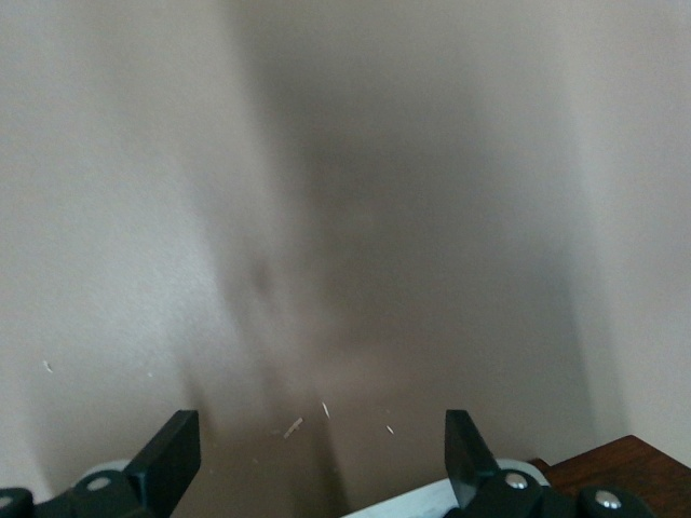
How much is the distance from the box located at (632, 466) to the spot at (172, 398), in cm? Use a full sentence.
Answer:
In the real scene, the box located at (632, 466) and the spot at (172, 398) are separated by 26.8cm, point to point.
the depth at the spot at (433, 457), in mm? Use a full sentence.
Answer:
From where the picture was taken, the spot at (433, 457) is about 293mm away.
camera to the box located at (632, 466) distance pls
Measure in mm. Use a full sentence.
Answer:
Looking through the camera, the box located at (632, 466) is about 227mm away.
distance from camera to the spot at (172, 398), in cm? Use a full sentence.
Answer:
The range from the camera to the spot at (172, 398) is 25.8cm.
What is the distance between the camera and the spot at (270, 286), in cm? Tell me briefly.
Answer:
Measured from the camera, the spot at (270, 286) is 26.1cm away.
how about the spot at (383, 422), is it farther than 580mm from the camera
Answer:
Nope.
